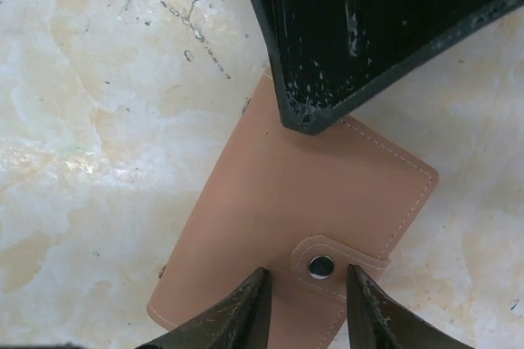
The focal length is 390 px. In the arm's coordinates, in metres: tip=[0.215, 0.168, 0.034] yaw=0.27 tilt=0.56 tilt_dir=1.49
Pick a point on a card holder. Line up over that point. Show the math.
Card holder: pixel (311, 199)
Going straight down, the gripper lands at: (308, 272)
Error right in the image ≈ 0.002 m
Error up in the image ≈ 0.027 m
Image right, in the arm's axes = (cos(yaw), sin(yaw)) = (cos(0.27), sin(0.27)) = (0.964, 0.267)
Image up, in the arm's axes = (-sin(yaw), cos(yaw)) = (-0.267, 0.964)
Move = error right × image right + error up × image up = 0.002 × (0.964, 0.267) + 0.027 × (-0.267, 0.964) = (-0.005, 0.027) m
Goal = tip + move = (0.215, 0.168) + (-0.005, 0.027) = (0.210, 0.195) m
Length of the move = √((-0.005)² + 0.027²) = 0.027 m
Lined up to begin with (within 0.02 m)? 0.027 ≥ 0.02, so no
